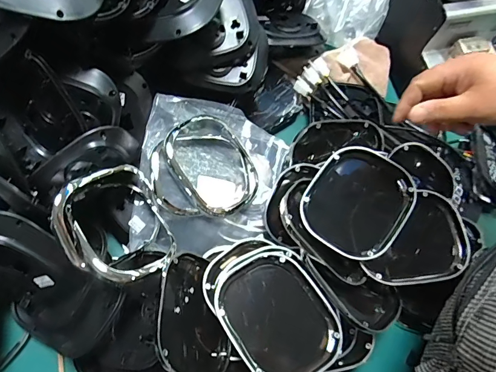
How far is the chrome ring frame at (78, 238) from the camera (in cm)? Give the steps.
Endpoints: (86, 176), (134, 283)
Physical size ≈ 14.1 cm
Size in the image = √((134 - 86)² + (283 - 176)²) = 117 px
Focal length ≈ 360 px
Depth = focal length × physical size / size in the image = 360 × 14.1 / 117 = 43.4 cm
